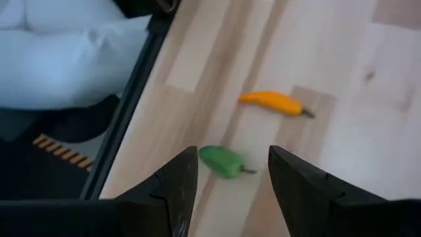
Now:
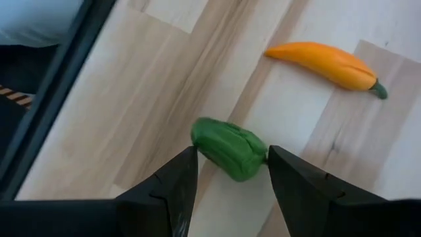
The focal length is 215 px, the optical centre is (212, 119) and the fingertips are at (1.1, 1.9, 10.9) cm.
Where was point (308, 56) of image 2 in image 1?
[263, 100]
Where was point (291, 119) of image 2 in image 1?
[259, 138]
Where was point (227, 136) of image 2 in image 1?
[220, 155]
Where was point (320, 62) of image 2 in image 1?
[268, 103]
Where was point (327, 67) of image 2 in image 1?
[273, 105]
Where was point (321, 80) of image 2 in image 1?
[274, 113]
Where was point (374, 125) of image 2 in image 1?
[310, 134]
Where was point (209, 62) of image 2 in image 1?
[206, 110]
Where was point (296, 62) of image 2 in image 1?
[257, 104]
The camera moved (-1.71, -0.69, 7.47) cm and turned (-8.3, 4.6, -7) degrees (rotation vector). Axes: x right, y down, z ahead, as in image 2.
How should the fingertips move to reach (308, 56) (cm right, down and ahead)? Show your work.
Match in image 1: (263, 100)
Lens distortion: small
Without the rotation = (263, 100) rotated by (8.3, -4.6, 7) degrees = (250, 74)
Disparity in x = 250 - 308 = -58 px
Pixels from centre = 250 - 212 = 38 px
Depth = (focal length * move right - pixels from centre * move ahead) / disparity = (215 * (-1.71) - 38 * 7.47) / (-58) = (-367.65 - 283.86) / (-58) = -651.51 / (-58) = 11.2 cm
Right of the camera = (x - centre x) * depth / focal length = (308 - 212) * 11.2 / 215 = 5.0 cm
Down from the camera = (y - centre y) * depth / focal length = (56 - 119) * 11.2 / 215 = -3.3 cm
Offset = (right, down, depth) - fingertips = (5.0, -3.3, 11.2) - (1.1, 1.9, 10.9) = (3.9, -5.2, 0.3) cm
Is that point where the fingertips would close? no
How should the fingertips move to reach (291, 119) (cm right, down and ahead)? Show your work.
Match in image 1: (259, 138)
Lens distortion: small
Without the rotation = (259, 138) rotated by (8.3, -4.6, 7) degrees = (240, 111)
Disparity in x = 240 - 291 = -51 px
Pixels from centre = 240 - 212 = 28 px
Depth = (focal length * move right - pixels from centre * move ahead) / disparity = (215 * (-1.71) - 28 * 7.47) / (-51) = (-367.65 - 209.16) / (-51) = -576.81 / (-51) = 11.3 cm
Right of the camera = (x - centre x) * depth / focal length = (291 - 212) * 11.3 / 215 = 4.2 cm
Down from the camera = (y - centre y) * depth / focal length = (119 - 119) * 11.3 / 215 = 0.0 cm
Offset = (right, down, depth) - fingertips = (4.2, 0.0, 11.3) - (1.1, 1.9, 10.9) = (3.1, -1.9, 0.4) cm
Is that point where the fingertips would close? maybe
